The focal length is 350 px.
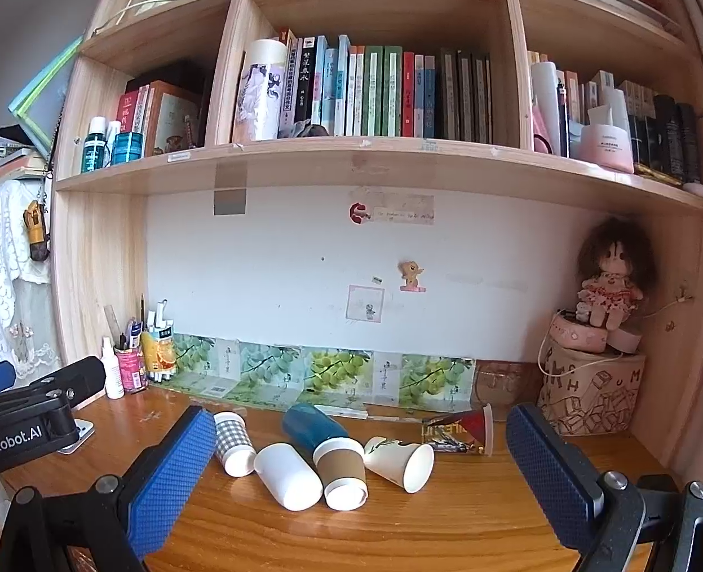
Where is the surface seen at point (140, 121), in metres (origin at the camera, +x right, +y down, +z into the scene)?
(-0.436, -0.346, 0.563)

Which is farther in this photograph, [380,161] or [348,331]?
[348,331]

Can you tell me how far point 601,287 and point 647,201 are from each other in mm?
200

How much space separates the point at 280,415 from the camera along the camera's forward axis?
625mm

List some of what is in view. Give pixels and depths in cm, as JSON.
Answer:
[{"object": "red-rimmed cup", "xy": [461, 431], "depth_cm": 48.3}, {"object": "leaf-printed paper cup", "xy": [402, 462], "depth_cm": 40.4}]

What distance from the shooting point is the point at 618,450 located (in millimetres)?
446

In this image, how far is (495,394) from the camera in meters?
0.68

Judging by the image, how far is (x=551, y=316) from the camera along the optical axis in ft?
2.11

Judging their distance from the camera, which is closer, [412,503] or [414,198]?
[412,503]

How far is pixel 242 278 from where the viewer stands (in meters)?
0.73

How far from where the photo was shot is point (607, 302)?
0.52m

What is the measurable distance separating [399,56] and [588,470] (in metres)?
0.59

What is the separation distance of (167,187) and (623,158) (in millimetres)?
767

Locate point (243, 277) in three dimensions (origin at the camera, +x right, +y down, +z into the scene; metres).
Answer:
(-0.234, -0.020, 0.734)

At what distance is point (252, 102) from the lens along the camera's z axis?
40.7 centimetres

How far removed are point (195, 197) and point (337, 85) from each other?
1.398 ft

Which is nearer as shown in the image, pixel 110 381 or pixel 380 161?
pixel 380 161

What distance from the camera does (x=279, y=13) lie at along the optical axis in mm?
444
